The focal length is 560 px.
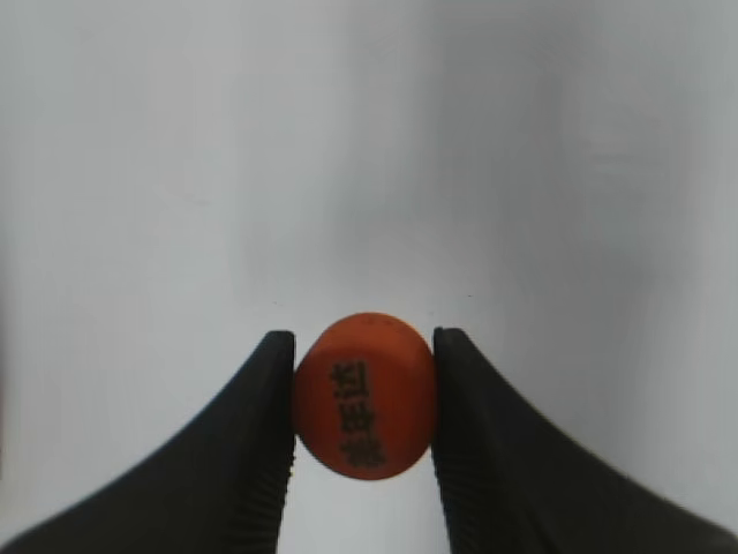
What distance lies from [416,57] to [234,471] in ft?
0.49

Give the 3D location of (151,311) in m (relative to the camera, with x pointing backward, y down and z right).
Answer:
(-0.198, 0.019, -0.077)

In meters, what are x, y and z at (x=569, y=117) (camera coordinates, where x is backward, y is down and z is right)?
(-0.183, -0.045, 0.063)

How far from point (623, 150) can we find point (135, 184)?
162 millimetres

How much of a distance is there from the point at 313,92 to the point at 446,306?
0.276ft

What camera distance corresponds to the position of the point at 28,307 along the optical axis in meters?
0.20

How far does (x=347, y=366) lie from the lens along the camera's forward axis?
0.10 meters

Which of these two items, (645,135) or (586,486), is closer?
(586,486)

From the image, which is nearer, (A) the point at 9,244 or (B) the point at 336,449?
(B) the point at 336,449

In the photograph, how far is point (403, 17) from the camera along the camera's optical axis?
0.18 m

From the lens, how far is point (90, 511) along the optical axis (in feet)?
0.21

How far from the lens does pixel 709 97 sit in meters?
0.18

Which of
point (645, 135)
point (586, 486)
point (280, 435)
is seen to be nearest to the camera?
point (586, 486)

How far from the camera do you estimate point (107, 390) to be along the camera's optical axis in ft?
0.66

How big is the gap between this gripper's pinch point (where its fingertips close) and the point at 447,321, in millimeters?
74

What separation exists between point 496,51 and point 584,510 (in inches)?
6.08

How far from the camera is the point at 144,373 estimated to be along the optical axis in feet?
0.66

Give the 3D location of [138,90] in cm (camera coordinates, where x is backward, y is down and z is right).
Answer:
(-19.2, -5.6, -7.9)

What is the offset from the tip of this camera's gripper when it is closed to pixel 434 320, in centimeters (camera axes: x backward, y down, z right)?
(-7.0, -0.4, 2.2)

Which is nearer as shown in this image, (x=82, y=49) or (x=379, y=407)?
(x=379, y=407)

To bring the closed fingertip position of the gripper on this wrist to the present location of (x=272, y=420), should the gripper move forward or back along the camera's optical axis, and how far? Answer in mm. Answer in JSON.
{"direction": "back", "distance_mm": 30}

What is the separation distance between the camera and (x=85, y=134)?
19.5 cm

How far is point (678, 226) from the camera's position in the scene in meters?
0.18

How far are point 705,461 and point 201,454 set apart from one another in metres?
0.18

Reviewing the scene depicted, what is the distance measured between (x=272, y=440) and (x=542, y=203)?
12.7 centimetres

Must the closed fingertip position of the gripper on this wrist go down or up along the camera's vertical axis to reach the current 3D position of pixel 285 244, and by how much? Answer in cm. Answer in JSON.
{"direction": "up", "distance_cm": 3.0}

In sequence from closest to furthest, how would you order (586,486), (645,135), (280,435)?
(586,486), (280,435), (645,135)
